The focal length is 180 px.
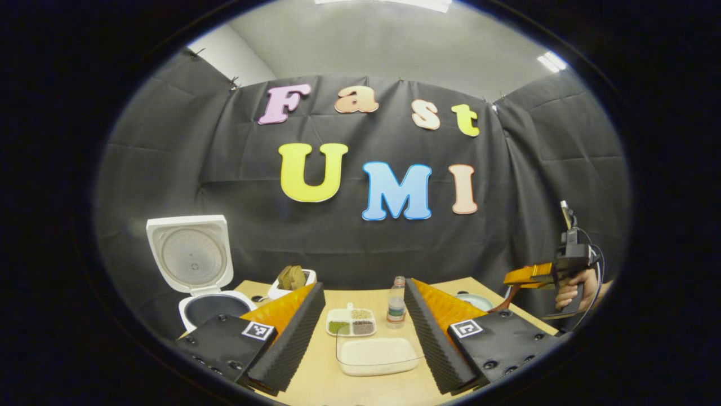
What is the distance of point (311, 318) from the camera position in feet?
0.329

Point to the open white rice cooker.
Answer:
(209,305)

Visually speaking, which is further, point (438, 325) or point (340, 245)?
point (340, 245)

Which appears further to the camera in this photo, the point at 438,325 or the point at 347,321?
the point at 347,321

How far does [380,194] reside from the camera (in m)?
0.883

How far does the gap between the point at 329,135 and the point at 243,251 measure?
85.6cm

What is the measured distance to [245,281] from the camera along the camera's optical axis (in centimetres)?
76.3

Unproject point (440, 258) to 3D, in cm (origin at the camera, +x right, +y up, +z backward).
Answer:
(43.6, -33.6, -89.4)

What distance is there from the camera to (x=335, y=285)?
85.3 cm

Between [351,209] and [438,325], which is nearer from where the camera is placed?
[438,325]

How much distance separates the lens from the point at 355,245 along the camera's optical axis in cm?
86.5

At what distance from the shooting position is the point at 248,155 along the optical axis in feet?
2.672

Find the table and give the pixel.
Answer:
(366, 389)

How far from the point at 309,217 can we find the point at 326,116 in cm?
63.6

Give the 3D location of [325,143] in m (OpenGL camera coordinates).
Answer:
(-0.188, 0.365, -0.870)

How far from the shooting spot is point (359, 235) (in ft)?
2.847

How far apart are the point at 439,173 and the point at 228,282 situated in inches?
43.16

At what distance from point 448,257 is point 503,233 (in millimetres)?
459

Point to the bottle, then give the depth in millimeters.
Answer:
[396,308], 467 millimeters

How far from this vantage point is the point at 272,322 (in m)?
0.074

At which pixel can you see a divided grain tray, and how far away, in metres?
(350, 321), 0.517 metres
